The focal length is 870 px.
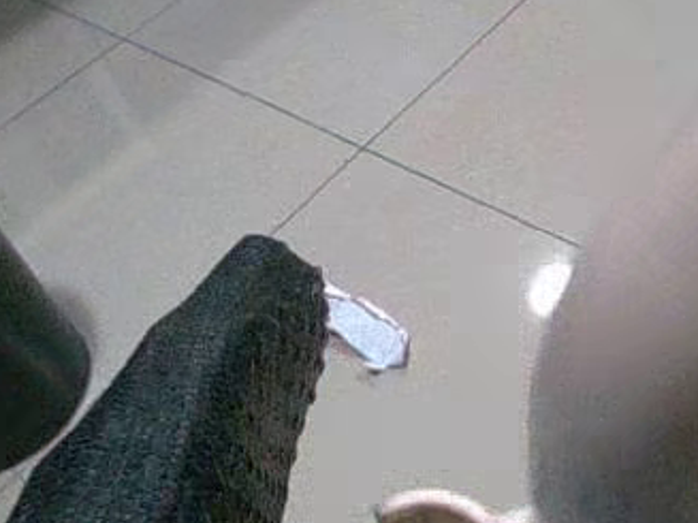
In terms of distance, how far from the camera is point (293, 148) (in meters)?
1.112

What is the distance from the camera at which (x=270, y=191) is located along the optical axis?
107.5 centimetres

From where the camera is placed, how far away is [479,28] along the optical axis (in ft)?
3.837

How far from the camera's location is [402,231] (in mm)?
973

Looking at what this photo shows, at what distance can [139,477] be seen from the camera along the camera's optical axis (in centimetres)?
6.4

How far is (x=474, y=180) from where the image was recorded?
3.252 feet

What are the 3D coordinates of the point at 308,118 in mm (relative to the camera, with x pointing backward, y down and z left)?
(-1142, -186, 51)

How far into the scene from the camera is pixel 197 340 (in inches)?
2.97

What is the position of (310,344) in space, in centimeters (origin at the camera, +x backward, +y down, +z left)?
(-9.5, 0.9, 0.4)

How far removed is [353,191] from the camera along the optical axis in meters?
1.035

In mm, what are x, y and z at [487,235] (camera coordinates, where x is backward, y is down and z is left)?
(-936, -27, -152)

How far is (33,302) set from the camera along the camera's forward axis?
91.6 cm
